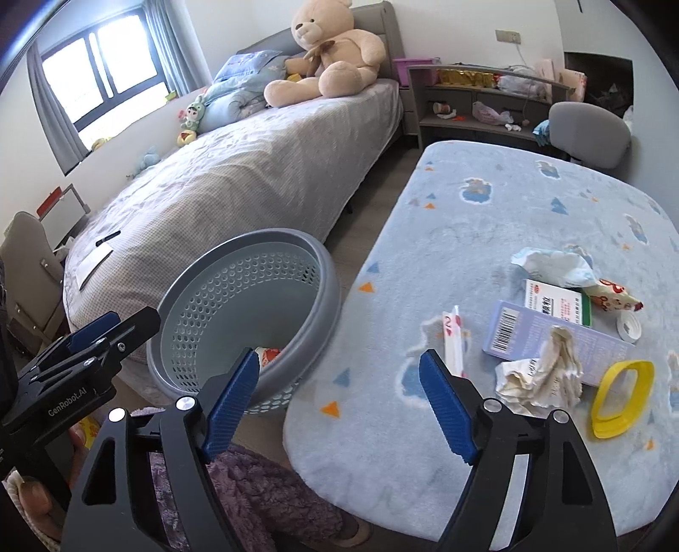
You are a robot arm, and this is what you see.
How far off is the point at (422, 172) from whoever took this picture, in cm? A rough figure will do. Write numbers in words.
Answer: forty-three centimetres
Tell me the distance from the viewpoint to the point at (383, 484). Measure in cm. A rough figure will do. Write numbers in words.
Answer: fifteen centimetres
How much further from the lens than the point at (494, 158) is the point at (150, 129), in cm? A rough figure will do. Write numbers in words.
Answer: eighty-six centimetres
So how far away from us is the point at (264, 258) in this picture, in cm? A rough figure will do. Write numbers in words.
Answer: thirty-nine centimetres
Okay, how far behind the point at (355, 356) does the point at (255, 300) sit, in cm? A rough figure will do. Write numbers in words.
Answer: twenty centimetres
Could you tell me how far apart the point at (264, 258) and the point at (383, 484) really are, in cm? A rough figure will do. Write numbers in words.
Answer: thirty-four centimetres
